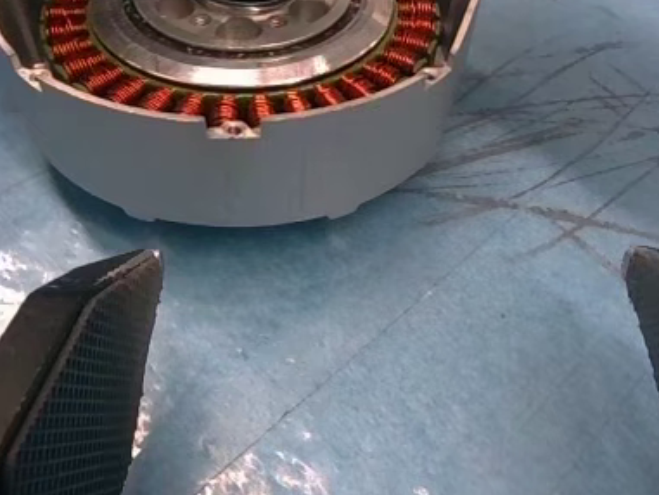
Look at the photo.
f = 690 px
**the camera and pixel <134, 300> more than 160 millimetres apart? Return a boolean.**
False

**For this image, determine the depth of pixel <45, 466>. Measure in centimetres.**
6.6 centimetres

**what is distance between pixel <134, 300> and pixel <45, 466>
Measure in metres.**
0.030 metres

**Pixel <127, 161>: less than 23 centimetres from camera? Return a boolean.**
True

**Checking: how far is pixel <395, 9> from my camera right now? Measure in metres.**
0.136 metres

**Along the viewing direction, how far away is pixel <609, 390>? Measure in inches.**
4.6 inches

